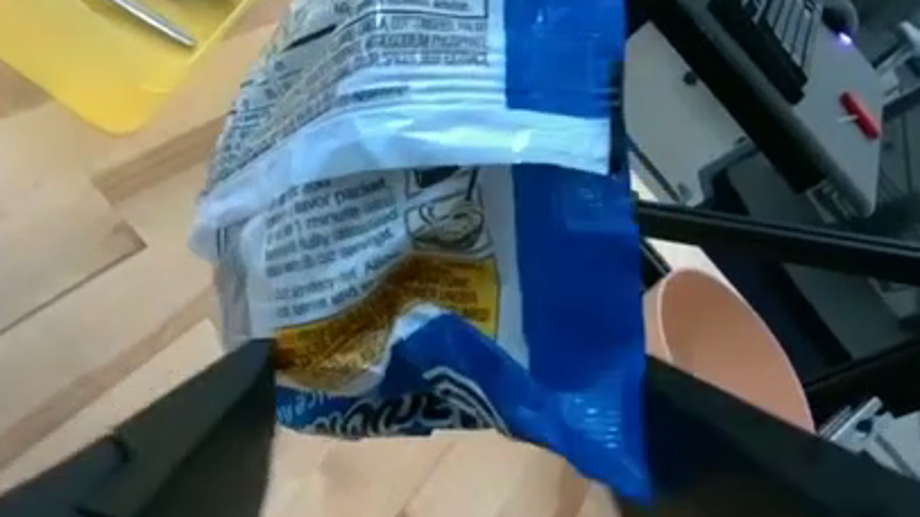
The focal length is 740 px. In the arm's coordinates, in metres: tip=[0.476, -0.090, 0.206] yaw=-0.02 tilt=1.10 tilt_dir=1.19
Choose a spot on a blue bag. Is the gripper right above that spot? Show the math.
Blue bag: at (427, 214)
Going straight down, the gripper lands at: (441, 368)
Gap right in the image ≈ -0.019 m
Gap up in the image ≈ 0.008 m
Image right, in the arm's axes = (cos(yaw), sin(yaw)) = (cos(-0.02), sin(-0.02)) = (1.000, -0.020)
Image up, in the arm's axes = (-sin(yaw), cos(yaw)) = (0.020, 1.000)
Move = gap right × image right + gap up × image up = -0.019 × (1.000, -0.020) + 0.008 × (0.020, 1.000) = (-0.019, 0.008) m
Target = tip + move = (0.476, -0.090) + (-0.019, 0.008) = (0.457, -0.082) m
Distance to move = √((-0.019)² + 0.008²) = 0.021 m
Lined up (within 0.02 m)? 0.021 ≥ 0.02, so no
